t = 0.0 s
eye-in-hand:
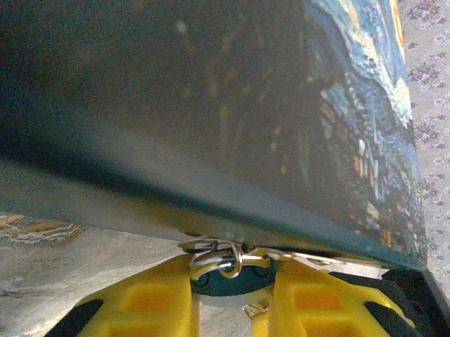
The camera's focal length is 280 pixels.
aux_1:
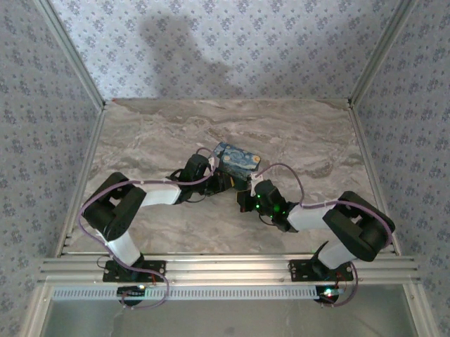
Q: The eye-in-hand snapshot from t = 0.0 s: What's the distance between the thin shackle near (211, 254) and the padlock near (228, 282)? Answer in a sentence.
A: It comes to 0.011 m.
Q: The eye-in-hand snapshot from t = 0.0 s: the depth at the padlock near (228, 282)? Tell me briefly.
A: Close to 0.080 m.
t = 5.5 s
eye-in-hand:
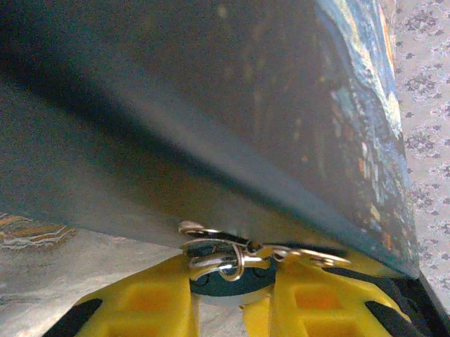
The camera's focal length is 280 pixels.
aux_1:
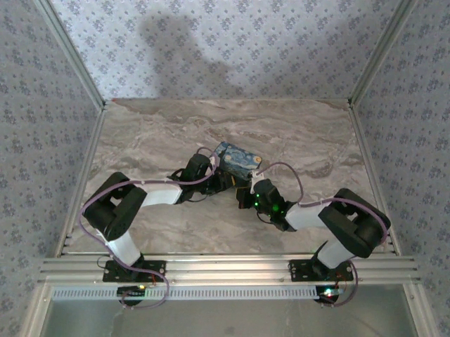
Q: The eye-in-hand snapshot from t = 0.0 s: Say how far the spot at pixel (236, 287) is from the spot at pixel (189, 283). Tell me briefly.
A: 0.014 m
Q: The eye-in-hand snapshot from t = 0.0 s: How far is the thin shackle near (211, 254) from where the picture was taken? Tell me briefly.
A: 0.077 m.
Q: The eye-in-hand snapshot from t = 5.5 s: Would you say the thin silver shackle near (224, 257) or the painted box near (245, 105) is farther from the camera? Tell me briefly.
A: Farther: the thin silver shackle
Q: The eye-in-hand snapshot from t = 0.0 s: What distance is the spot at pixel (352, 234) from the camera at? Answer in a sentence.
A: That's 0.067 m.
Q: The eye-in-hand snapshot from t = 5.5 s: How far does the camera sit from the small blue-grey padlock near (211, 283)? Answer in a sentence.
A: The camera is 0.081 m from the small blue-grey padlock near (211, 283).
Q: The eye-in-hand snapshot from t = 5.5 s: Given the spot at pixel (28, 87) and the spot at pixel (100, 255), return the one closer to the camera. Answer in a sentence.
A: The closer one is the spot at pixel (28, 87).
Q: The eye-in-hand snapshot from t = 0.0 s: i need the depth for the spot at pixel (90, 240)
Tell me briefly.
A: Approximately 0.105 m.
